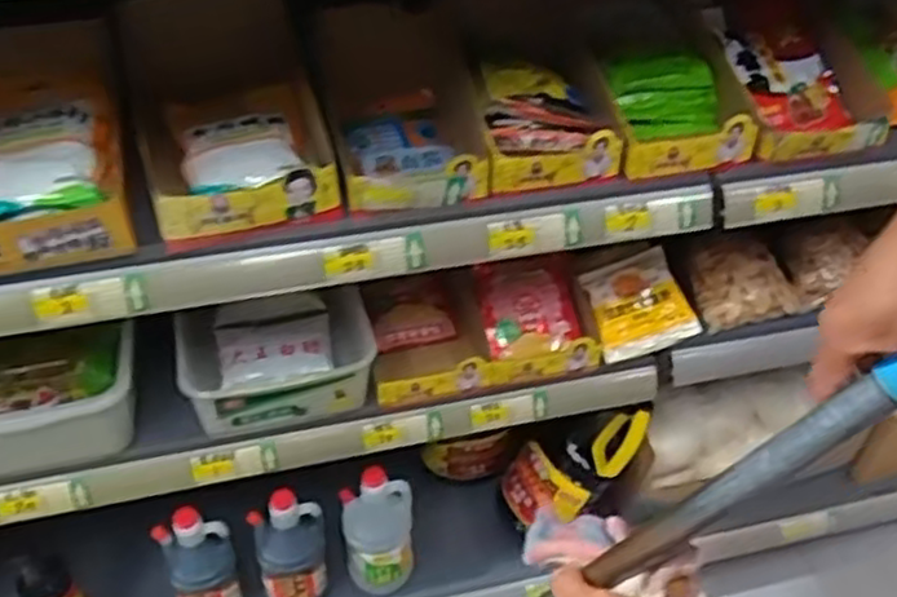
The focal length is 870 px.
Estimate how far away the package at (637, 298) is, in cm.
103.3
